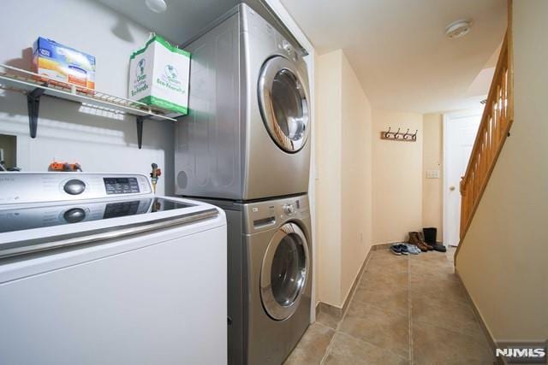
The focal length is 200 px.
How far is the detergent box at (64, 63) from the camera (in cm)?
82.7
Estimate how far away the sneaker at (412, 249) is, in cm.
317.3
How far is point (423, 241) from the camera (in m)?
3.438
